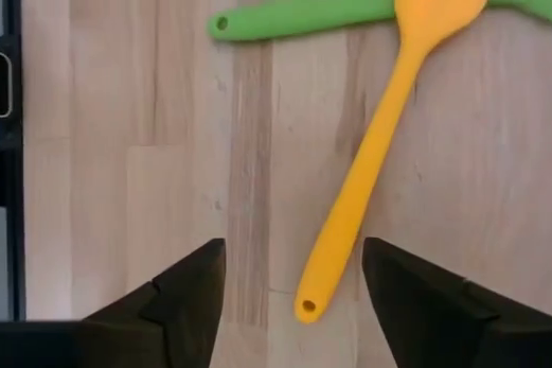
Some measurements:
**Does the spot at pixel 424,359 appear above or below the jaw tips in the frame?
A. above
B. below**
B

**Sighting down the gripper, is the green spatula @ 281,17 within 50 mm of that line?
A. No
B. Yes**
A

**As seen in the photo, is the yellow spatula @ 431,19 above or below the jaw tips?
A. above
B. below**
A

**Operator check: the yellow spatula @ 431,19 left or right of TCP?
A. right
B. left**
A

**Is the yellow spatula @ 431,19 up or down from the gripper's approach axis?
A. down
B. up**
B

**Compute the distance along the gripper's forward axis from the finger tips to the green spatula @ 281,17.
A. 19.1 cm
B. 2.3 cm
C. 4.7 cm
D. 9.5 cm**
D

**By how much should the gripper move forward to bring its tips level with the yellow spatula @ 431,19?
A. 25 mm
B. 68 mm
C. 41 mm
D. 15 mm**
B

